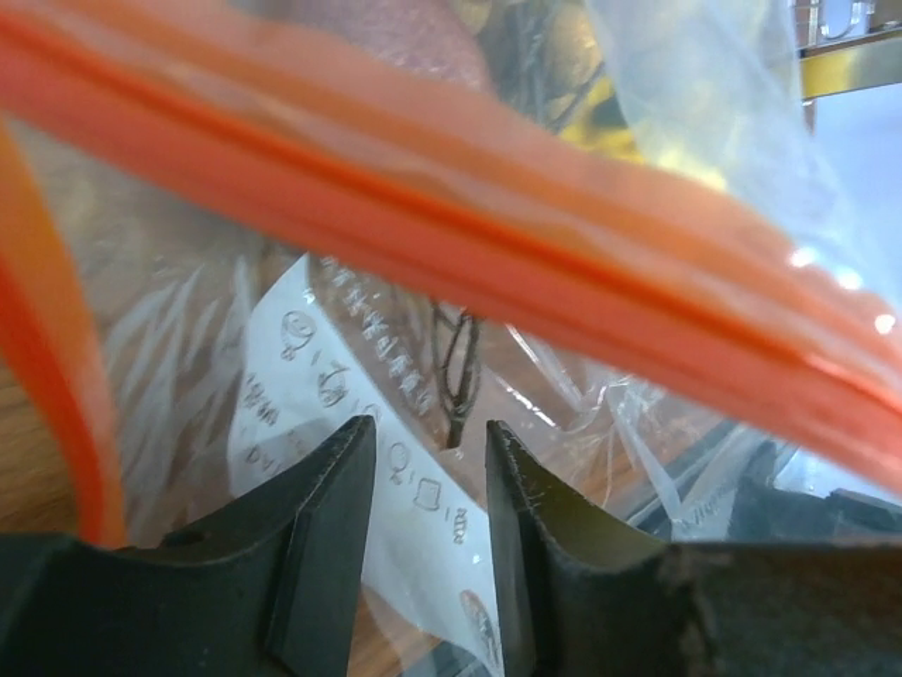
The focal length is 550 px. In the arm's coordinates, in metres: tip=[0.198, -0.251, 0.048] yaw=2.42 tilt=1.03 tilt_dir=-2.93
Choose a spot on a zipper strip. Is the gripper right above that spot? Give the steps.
Zipper strip: at (465, 198)
Spot straight below the gripper: (350, 412)
Error right in the picture ~ 0.040 m
Error up in the picture ~ 0.070 m
Picture right, in the arm's axes = (cos(yaw), sin(yaw)) = (cos(2.42), sin(2.42)) = (-0.751, 0.661)
Picture up, in the arm's axes = (-sin(yaw), cos(yaw)) = (-0.661, -0.751)
Move = error right * picture right + error up * picture up = 0.040 * (-0.751, 0.661) + 0.070 * (-0.661, -0.751) = (-0.076, -0.026) m
New position = tip + move = (0.198, -0.251) + (-0.076, -0.026) = (0.122, -0.277) m
Length of the move = sqrt((-0.076)**2 + (-0.026)**2) = 0.080 m
Lined up (within 0.02 m)? 0.080 >= 0.02, so no
